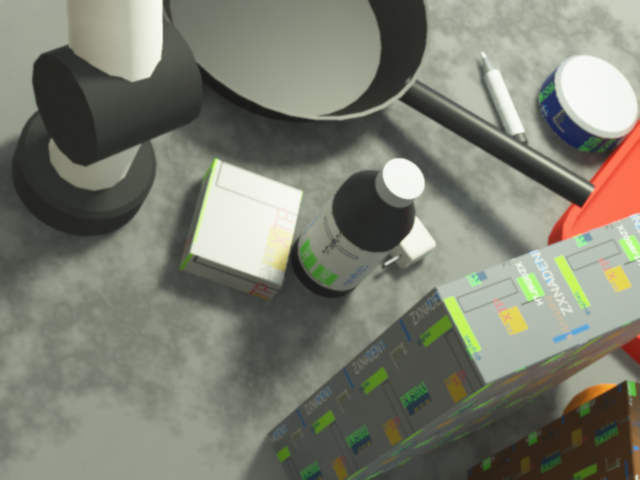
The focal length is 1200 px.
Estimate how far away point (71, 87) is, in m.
0.72
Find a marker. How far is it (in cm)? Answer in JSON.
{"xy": [502, 101], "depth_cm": 103.6}
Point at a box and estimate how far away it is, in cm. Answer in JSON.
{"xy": [241, 230], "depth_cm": 86.2}
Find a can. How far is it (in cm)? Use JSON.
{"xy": [588, 104], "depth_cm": 104.2}
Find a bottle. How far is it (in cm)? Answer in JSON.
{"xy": [357, 228], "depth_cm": 81.5}
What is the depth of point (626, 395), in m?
0.71
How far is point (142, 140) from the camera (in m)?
0.76
